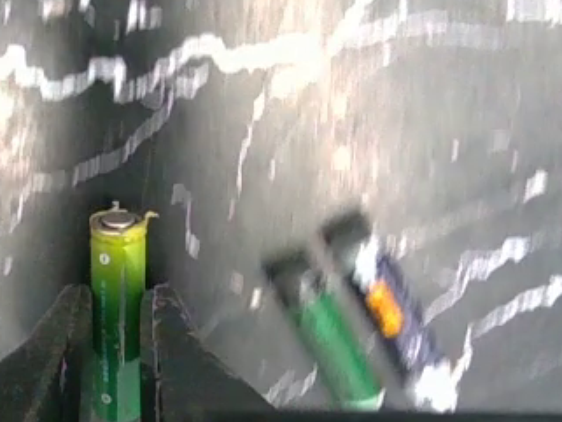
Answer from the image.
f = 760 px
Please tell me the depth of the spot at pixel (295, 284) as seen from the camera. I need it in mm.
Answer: 154 millimetres
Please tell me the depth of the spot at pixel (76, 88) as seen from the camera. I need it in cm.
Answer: 13.6 centimetres
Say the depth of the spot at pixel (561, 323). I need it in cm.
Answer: 17.0 centimetres
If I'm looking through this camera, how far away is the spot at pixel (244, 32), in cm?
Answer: 13.8 centimetres
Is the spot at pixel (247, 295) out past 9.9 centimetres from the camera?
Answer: yes
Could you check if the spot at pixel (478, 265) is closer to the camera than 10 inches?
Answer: yes
